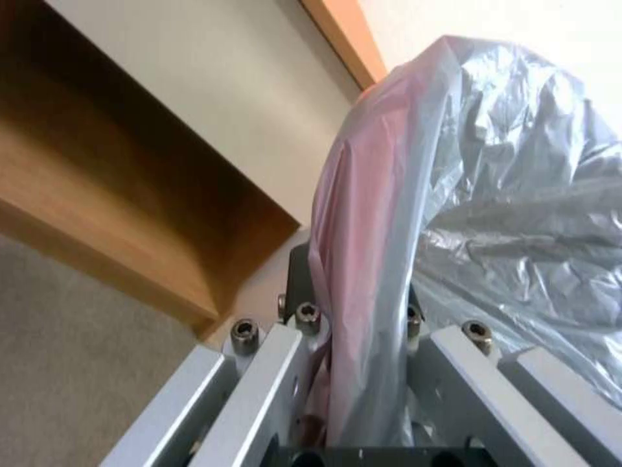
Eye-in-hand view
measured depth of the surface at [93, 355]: 43cm.
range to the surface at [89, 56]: 54cm.
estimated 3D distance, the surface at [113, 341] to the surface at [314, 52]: 42cm.
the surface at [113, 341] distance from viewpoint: 46cm.
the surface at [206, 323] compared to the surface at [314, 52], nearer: The surface at [314, 52].
